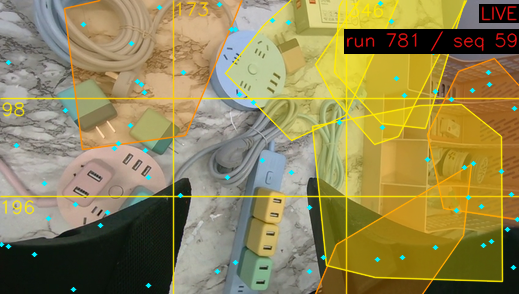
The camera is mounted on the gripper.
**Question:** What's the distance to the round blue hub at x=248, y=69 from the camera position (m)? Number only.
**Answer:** 0.367

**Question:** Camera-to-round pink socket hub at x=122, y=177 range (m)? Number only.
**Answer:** 0.297

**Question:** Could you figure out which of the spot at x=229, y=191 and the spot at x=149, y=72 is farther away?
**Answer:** spot at x=229, y=191

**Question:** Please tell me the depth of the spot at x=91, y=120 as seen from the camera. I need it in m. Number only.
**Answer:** 0.286

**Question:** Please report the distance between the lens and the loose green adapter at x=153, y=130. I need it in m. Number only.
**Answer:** 0.314

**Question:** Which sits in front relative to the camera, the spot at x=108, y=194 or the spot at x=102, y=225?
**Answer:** spot at x=102, y=225

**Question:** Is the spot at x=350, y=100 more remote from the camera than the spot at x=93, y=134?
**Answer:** yes

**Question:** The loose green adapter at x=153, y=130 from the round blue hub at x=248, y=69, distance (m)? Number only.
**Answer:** 0.150

